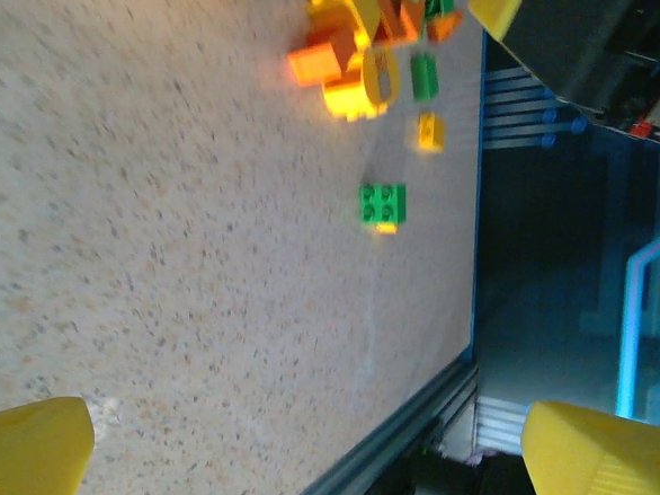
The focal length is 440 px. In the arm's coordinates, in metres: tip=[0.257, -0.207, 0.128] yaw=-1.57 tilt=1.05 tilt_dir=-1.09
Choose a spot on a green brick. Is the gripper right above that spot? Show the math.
Green brick: at (383, 202)
Going straight down, the gripper lands at: (34, 345)
Offset right in the image ≈ 0.252 m
Offset up in the image ≈ 0.067 m
Image right, in the arm's axes = (cos(yaw), sin(yaw)) = (cos(-1.57), sin(-1.57)) = (0.001, -1.000)
Image up, in the arm's axes = (-sin(yaw), cos(yaw)) = (1.000, 0.001)
Move = offset right × image right + offset up × image up = 0.252 × (0.001, -1.000) + 0.067 × (1.000, 0.001) = (0.067, -0.252) m
Goal = tip + move = (0.257, -0.207) + (0.067, -0.252) = (0.324, -0.459) m
Length of the move = √(0.067² + (-0.252)²) = 0.261 m
Lined up (within 0.02 m)? 0.261 ≥ 0.02, so no
